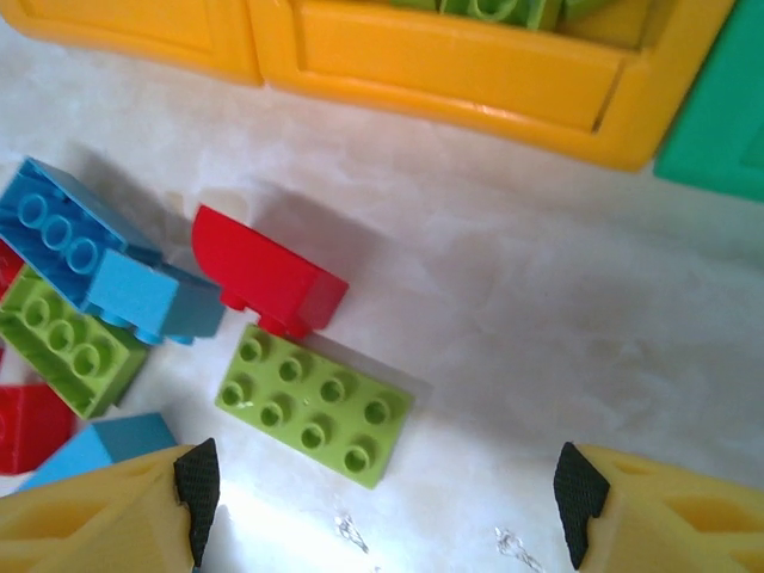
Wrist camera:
- How far forward of the tool tip is the blue brick @ <62, 229>, along the tool axis (cm)?
- 10.4 cm
- Tell the distance of the fingers tips to the lime green brick @ <319, 406>. [cm]
- 6.5 cm
- Is the blue brick @ <62, 229> on the left or right of the gripper as seen in the photo?
- Left
- In its own camera frame, must the tool tip rise or drop to point straight at the blue brick @ <62, 229>?
- Up
